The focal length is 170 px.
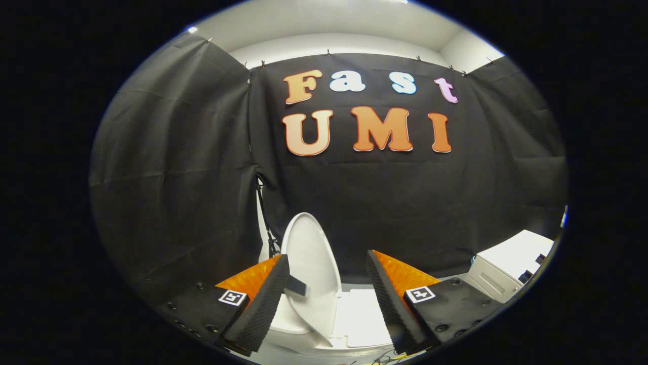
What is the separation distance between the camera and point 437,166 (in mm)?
930

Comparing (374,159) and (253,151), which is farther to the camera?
(253,151)

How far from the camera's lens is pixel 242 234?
1035 mm

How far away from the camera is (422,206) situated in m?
0.98

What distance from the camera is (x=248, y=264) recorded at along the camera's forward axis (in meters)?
1.06

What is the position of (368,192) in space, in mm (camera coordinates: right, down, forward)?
(251, 23, 1045)

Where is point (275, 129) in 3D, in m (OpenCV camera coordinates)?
(-0.398, -0.514, 1.117)

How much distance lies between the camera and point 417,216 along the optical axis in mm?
1003

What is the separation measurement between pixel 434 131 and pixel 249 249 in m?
1.67

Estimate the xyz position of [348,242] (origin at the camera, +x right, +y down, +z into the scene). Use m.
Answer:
(0.143, 0.449, 1.160)

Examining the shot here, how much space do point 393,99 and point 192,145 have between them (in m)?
1.31

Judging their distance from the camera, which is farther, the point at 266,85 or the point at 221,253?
the point at 266,85

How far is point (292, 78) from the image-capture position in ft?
3.33

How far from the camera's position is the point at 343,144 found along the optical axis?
1.02 metres

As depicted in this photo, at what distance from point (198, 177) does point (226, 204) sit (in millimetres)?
282

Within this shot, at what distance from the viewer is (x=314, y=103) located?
1014 mm

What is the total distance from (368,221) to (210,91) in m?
1.50

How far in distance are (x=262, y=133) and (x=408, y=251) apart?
1.51m

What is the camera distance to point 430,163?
0.94 m

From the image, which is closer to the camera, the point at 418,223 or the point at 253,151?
the point at 418,223

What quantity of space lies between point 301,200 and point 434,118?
118.4cm
